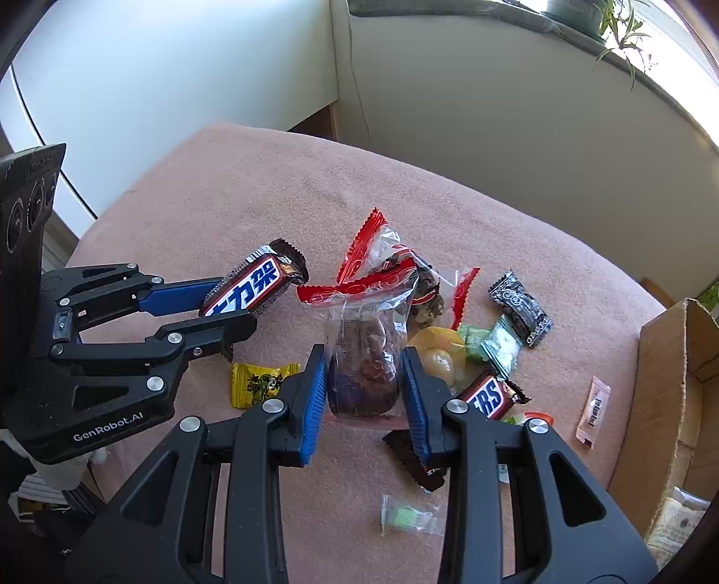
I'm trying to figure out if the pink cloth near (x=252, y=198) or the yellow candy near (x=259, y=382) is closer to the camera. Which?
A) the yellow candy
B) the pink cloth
A
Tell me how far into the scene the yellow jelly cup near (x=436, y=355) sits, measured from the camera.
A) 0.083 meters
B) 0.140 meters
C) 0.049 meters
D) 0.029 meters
B
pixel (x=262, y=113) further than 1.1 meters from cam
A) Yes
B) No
B
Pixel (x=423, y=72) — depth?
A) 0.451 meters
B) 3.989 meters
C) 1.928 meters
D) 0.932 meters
A
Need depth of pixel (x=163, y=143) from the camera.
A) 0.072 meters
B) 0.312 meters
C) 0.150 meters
B
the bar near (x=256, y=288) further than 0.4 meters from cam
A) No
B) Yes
A
